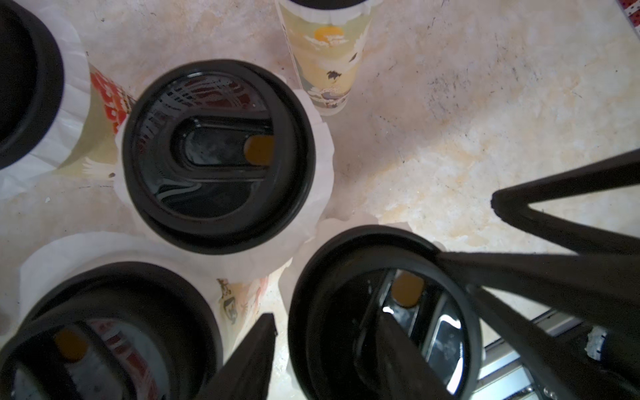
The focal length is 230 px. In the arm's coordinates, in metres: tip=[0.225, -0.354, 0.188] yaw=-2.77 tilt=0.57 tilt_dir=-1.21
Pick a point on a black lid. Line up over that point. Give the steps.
Black lid: at (218, 159)
Spot straight below the gripper: (323, 324)
Offset right in the image ≈ -0.046 m
Offset up in the image ≈ 0.065 m
Image right, in the arm's axes = (cos(yaw), sin(yaw)) = (cos(-2.77), sin(-2.77)) = (-0.932, -0.363)
Image up, in the arm's axes = (-sin(yaw), cos(yaw)) = (0.363, -0.932)
Move = offset right · image right + offset up · image up = -0.046 · (-0.932, -0.363) + 0.065 · (0.363, -0.932) = (0.066, -0.044) m
Goal = tip + move = (0.225, -0.354) + (0.066, -0.044) = (0.291, -0.398) m
Length of the move = √(0.066² + (-0.044)²) = 0.079 m
Lined up before moving (within 0.02 m)? 0.079 ≥ 0.02, so no
